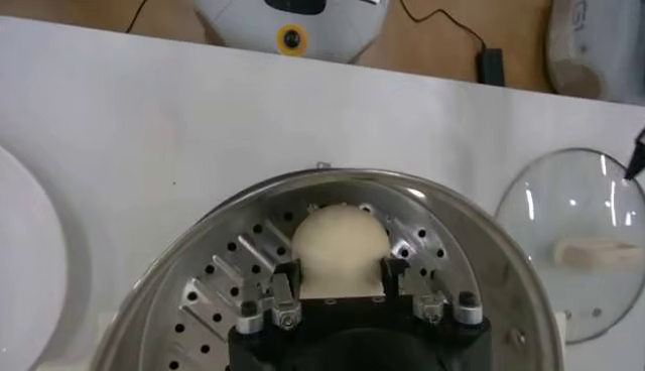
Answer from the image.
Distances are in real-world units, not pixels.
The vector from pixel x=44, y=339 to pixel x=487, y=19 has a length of 1509 mm.
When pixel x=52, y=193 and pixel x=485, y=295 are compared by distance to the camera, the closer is pixel x=485, y=295.
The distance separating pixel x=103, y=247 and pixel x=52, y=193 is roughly 76 mm.
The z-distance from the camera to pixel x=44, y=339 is 341 mm.
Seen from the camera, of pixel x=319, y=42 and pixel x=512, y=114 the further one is pixel x=319, y=42.
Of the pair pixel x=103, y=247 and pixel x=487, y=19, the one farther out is pixel x=487, y=19.
